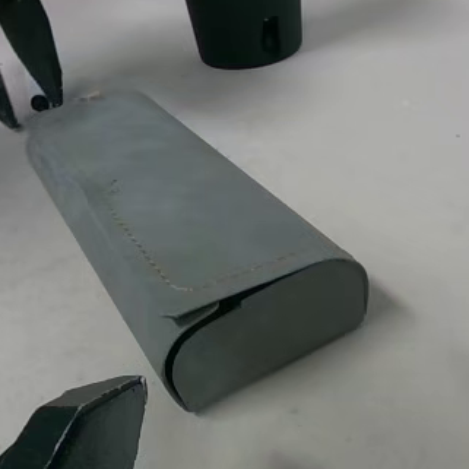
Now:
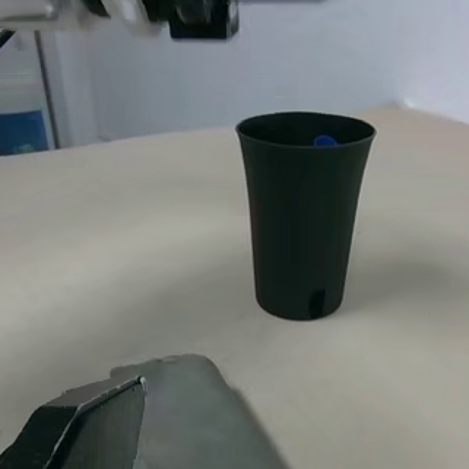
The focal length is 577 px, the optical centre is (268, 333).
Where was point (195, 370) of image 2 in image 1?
[125, 99]
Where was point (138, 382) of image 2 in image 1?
on the gripper
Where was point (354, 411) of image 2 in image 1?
[329, 131]
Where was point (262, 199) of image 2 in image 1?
out of view
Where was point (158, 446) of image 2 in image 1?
[87, 165]
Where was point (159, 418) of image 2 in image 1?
[88, 145]
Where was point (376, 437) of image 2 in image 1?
[359, 148]
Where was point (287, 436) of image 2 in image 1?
[253, 164]
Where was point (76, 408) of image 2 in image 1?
on the gripper
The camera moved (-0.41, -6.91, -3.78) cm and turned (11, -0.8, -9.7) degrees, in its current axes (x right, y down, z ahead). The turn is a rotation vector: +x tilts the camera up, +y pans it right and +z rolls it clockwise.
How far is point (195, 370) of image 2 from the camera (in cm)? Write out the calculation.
Match in image 1: (125, 99)
Lens distortion: small
With the camera's turn undone = (125, 99) rotated by (-11, 0.8, 9.7) degrees = (172, 202)
Disparity in y = 202 - 370 = -168 px
Pixels from centre = 202 - 333 = -131 px
Depth = (focal length * move down - pixels from centre * move ahead) / disparity = (577 * (-6.91) - (-131) * (-3.78)) / (-168) = (-3987.07 - 495.18) / (-168) = -4482.25 / (-168) = 26.7 cm
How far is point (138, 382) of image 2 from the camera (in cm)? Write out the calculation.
Match in image 1: it moves with the camera, so can't triangulate
Depth: about 10.0 cm
